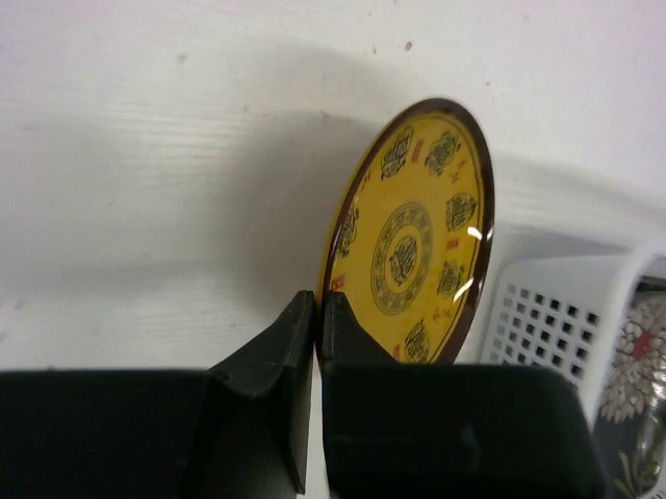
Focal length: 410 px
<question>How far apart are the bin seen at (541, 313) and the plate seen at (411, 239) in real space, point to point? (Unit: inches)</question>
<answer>4.5 in</answer>
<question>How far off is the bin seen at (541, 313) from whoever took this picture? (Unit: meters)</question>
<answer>0.255 m</answer>
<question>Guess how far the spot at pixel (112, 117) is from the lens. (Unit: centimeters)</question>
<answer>16.8 cm</answer>
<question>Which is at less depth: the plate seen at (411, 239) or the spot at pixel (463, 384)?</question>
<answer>The spot at pixel (463, 384)</answer>
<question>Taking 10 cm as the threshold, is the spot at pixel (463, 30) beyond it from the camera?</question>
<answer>Yes</answer>
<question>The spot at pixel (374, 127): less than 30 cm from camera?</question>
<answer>Yes</answer>
